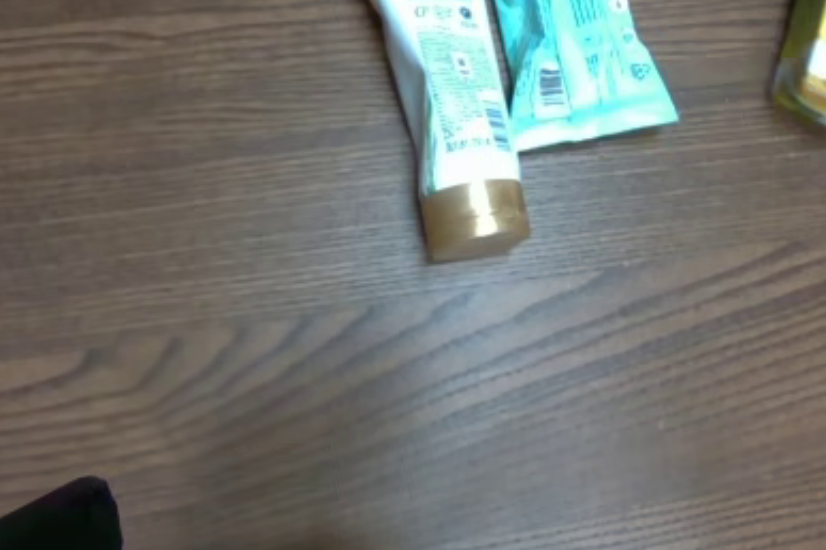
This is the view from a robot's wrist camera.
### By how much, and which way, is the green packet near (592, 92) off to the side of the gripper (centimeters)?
right 6.0 cm

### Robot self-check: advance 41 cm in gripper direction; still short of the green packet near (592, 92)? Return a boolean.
false

